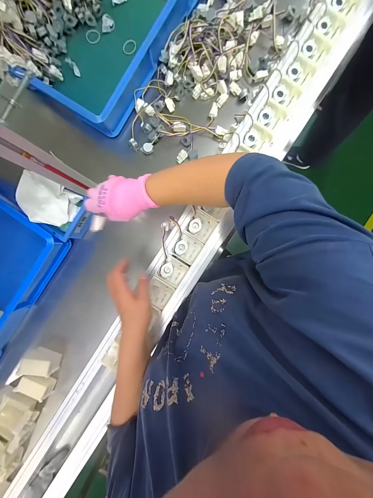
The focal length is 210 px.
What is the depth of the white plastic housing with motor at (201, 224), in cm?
42.2
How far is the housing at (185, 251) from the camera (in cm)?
42.7
